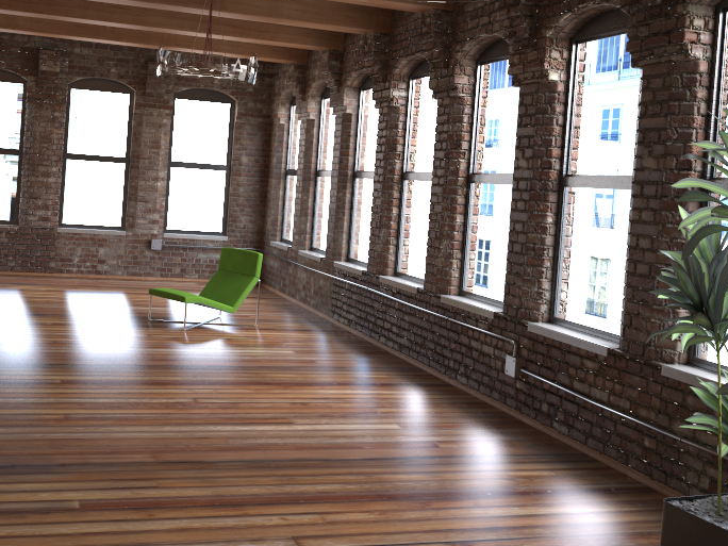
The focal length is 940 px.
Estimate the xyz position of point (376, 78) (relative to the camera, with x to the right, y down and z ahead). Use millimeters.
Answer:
(126, -1992, 9544)

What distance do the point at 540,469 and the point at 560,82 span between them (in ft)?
8.88

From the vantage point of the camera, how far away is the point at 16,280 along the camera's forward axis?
12.3 meters

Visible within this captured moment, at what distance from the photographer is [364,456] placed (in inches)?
219

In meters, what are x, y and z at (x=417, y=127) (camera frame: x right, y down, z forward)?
(0.53, -1.43, 9.20)

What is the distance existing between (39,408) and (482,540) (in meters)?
3.08

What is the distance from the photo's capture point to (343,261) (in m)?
10.9

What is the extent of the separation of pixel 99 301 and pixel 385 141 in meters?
4.01

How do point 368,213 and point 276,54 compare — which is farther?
point 276,54

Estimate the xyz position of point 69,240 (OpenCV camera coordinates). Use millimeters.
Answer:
(-4156, -463, 13156)

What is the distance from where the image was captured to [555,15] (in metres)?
6.45

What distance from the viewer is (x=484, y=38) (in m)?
7.61

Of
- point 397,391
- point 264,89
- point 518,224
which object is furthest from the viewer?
point 264,89

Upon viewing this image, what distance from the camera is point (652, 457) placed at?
5.44m

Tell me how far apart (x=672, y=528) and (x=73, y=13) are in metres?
8.02

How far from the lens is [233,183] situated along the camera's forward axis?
1392 cm

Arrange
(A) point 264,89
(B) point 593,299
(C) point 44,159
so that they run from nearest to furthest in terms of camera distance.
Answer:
(B) point 593,299, (C) point 44,159, (A) point 264,89

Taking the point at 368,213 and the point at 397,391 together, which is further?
the point at 368,213

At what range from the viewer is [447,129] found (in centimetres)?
811

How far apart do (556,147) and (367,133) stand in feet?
13.6

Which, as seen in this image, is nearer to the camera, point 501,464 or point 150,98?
point 501,464

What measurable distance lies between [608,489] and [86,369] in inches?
157

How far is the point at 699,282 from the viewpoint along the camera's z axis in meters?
3.95
